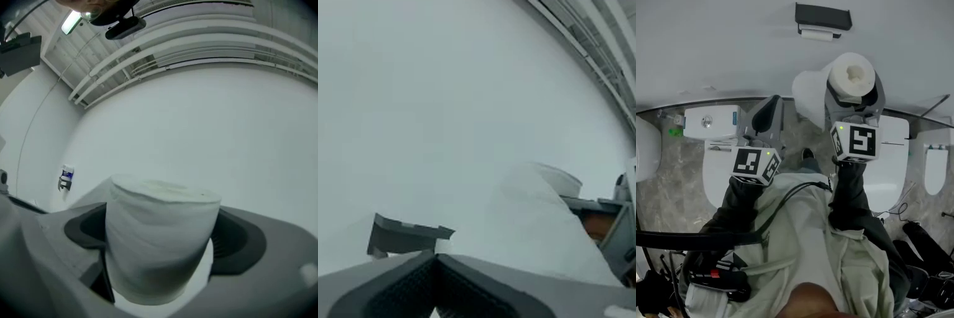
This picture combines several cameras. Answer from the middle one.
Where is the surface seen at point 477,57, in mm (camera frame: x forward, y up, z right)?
(698, 391, 11)

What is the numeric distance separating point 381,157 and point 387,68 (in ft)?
0.85

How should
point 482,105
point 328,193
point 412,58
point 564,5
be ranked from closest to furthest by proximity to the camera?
point 328,193
point 412,58
point 482,105
point 564,5

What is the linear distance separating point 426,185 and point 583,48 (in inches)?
66.38

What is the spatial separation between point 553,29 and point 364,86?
1.48m

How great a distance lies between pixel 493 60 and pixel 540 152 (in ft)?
1.40

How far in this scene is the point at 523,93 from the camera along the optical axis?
824 mm

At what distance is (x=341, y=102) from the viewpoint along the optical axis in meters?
0.36

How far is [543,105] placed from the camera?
90.8 cm

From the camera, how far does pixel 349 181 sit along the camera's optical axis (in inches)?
13.46

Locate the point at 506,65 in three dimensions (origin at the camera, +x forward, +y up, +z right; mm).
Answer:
(802, 406, 137)

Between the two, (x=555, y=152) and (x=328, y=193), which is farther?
(x=555, y=152)

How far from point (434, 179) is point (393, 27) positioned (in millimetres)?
495

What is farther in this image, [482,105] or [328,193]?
[482,105]

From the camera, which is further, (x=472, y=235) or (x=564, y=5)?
(x=564, y=5)

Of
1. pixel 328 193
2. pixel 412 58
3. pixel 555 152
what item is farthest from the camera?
pixel 555 152

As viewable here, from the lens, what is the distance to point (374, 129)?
1.314ft

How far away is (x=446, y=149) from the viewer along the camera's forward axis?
1.703 ft

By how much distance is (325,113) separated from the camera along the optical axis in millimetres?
332

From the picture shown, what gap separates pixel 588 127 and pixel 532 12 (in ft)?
2.90

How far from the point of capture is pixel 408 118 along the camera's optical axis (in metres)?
0.47

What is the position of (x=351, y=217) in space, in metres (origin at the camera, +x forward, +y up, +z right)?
(0.330, -0.124, -0.255)

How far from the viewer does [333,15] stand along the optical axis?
375mm
